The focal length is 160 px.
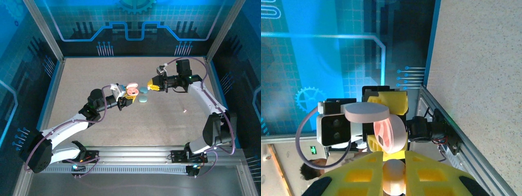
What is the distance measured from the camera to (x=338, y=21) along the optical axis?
65.5 centimetres

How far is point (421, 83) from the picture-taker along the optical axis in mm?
849

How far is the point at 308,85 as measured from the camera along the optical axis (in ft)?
2.493

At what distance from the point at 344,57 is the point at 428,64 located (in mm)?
393

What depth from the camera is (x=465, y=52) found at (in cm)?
46.9

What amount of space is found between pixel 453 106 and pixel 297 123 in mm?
780

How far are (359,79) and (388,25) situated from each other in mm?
282

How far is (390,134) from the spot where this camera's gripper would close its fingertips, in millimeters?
57

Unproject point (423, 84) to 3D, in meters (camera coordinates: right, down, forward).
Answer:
(0.164, -0.076, 0.834)

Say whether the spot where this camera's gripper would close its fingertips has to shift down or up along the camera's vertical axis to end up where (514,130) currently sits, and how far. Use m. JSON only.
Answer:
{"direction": "down", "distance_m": 0.029}

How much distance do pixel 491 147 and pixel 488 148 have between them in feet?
0.034

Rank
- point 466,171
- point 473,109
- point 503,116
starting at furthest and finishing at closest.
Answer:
point 466,171 → point 473,109 → point 503,116

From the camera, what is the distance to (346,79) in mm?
777

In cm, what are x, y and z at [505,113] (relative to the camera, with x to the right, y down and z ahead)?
(24.4, 3.0, 33.9)

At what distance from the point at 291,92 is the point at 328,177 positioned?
84.0cm

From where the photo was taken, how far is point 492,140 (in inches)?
14.82

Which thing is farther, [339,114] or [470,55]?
[470,55]

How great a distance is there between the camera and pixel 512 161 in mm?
325

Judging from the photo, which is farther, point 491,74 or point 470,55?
point 470,55

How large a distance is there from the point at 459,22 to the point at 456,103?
0.255 metres

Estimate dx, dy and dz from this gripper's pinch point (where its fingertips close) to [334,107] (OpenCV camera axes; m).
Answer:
(-0.076, -0.024, 0.114)

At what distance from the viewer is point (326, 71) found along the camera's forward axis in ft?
2.434

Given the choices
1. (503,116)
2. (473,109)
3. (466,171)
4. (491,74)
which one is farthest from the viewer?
(466,171)

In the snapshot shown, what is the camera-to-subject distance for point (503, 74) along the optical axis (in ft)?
1.125

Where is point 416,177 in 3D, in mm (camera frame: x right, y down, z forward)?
(9, 31, 62)

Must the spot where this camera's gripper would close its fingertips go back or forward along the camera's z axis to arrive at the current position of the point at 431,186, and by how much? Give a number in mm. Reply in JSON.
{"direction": "back", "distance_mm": 35}

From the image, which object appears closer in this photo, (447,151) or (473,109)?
(473,109)
